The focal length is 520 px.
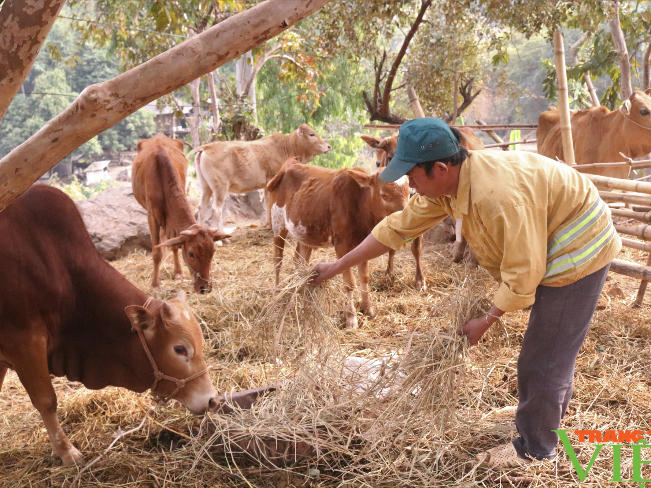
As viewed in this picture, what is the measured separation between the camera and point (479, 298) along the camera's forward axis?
2864mm

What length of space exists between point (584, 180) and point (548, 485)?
1655 mm

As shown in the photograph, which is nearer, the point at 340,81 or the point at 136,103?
the point at 136,103

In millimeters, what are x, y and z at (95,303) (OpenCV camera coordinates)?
(-1461, 379, 3293)

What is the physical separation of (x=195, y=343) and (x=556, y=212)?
2.17 m

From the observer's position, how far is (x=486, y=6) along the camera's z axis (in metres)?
8.17

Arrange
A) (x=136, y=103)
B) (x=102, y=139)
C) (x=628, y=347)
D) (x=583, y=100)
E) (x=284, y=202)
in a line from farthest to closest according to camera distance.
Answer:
(x=102, y=139) > (x=583, y=100) > (x=284, y=202) > (x=628, y=347) > (x=136, y=103)

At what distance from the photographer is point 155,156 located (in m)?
7.34

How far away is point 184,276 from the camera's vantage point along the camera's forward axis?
306 inches

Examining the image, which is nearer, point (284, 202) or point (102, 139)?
point (284, 202)

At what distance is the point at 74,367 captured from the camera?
335cm

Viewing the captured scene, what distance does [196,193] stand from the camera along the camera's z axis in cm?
1761

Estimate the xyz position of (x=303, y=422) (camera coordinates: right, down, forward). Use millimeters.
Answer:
(-137, 1118, 3234)

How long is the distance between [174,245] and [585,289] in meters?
4.82

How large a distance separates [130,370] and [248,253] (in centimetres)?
566

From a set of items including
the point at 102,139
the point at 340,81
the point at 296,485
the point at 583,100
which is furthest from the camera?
the point at 102,139

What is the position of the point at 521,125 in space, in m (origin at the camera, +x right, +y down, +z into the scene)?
(3.32, -2.00, 8.72)

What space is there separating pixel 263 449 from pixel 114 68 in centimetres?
2643

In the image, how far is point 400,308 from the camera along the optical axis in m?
5.71

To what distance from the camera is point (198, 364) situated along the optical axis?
320cm

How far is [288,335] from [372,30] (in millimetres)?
6997

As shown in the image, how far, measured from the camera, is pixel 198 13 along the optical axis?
9.47 m

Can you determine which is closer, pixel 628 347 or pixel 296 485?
pixel 296 485
